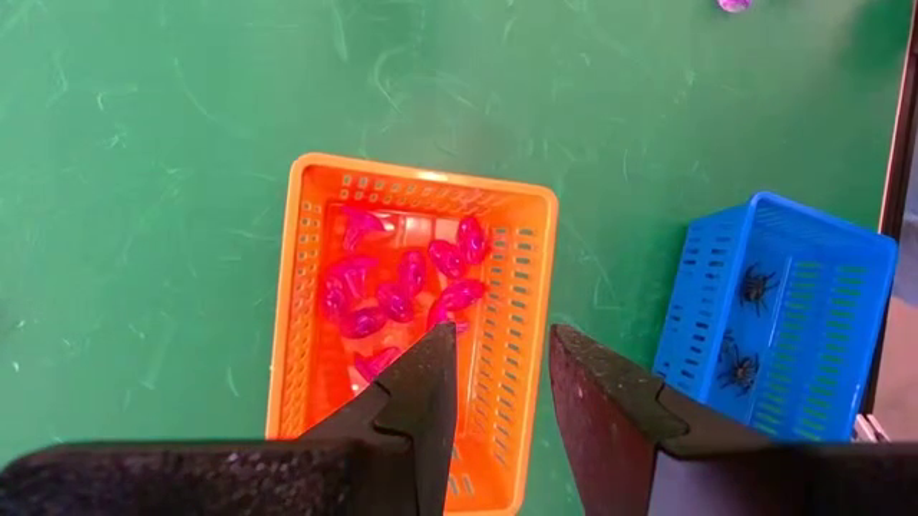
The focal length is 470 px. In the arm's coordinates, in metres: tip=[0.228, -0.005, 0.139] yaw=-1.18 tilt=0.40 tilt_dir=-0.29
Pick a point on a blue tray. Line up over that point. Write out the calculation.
Blue tray: at (803, 245)
Spot straight below the gripper: (414, 288)
Gap right in the image ≈ 0.245 m
Gap up in the image ≈ 0.021 m
Image right, in the arm's axes = (cos(yaw), sin(yaw)) = (cos(-1.18), sin(-1.18)) = (0.381, -0.925)
Image up, in the arm's axes = (-sin(yaw), cos(yaw)) = (0.925, 0.381)
Move = gap right × image right + gap up × image up = 0.245 × (0.381, -0.925) + 0.021 × (0.925, 0.381) = (0.113, -0.219) m
Goal = tip + move = (0.228, -0.005) + (0.113, -0.219) = (0.341, -0.224) m
Distance to move = √(0.113² + (-0.219)²) = 0.246 m
Lined up before the move (within 0.02 m)? 0.246 ≥ 0.02, so no
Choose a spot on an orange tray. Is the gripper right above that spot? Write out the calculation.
Orange tray: at (524, 310)
Spot straight below the gripper: (414, 288)
Gap right in the image ≈ 0.044 m
Gap up in the image ≈ -0.008 m
Image right, in the arm's axes = (cos(yaw), sin(yaw)) = (cos(-1.18), sin(-1.18)) = (0.381, -0.925)
Image up, in the arm's axes = (-sin(yaw), cos(yaw)) = (0.925, 0.381)
Move = gap right × image right + gap up × image up = 0.044 × (0.381, -0.925) + (-0.008) × (0.925, 0.381) = (0.009, -0.044) m
Goal = tip + move = (0.228, -0.005) + (0.009, -0.044) = (0.237, -0.049) m
Distance to move = √(0.009² + (-0.044)²) = 0.045 m
Lined up (within 0.02 m)? 0.045 ≥ 0.02, so no
